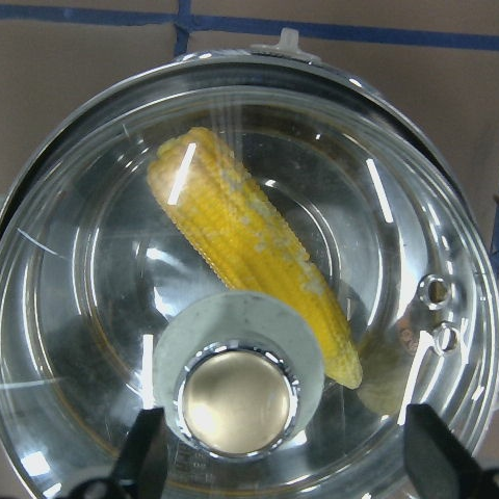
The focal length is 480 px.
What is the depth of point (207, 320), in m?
0.177
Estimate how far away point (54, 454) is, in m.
0.238
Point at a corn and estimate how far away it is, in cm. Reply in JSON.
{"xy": [202, 187], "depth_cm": 25.4}
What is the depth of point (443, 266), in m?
0.238
